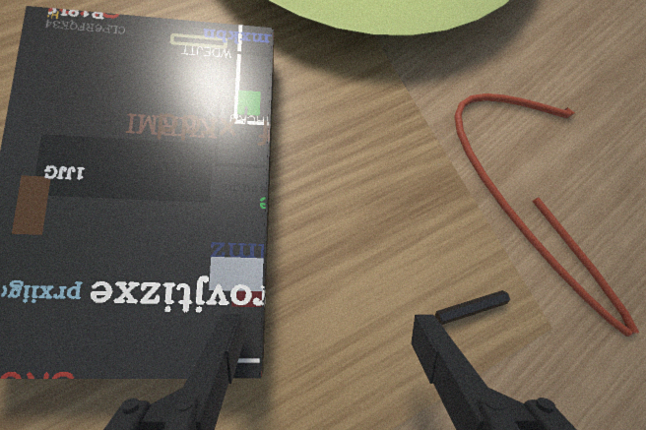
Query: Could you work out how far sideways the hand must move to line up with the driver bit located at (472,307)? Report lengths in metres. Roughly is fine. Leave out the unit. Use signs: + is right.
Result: +0.08
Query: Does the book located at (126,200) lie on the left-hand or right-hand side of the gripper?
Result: left
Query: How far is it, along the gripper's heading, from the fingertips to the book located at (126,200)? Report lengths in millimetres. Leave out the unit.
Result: 38
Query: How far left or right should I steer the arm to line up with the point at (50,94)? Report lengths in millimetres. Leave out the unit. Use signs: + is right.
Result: -137
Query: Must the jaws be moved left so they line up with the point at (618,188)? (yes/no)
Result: No
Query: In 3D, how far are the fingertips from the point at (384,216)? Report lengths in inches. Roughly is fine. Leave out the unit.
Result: 3
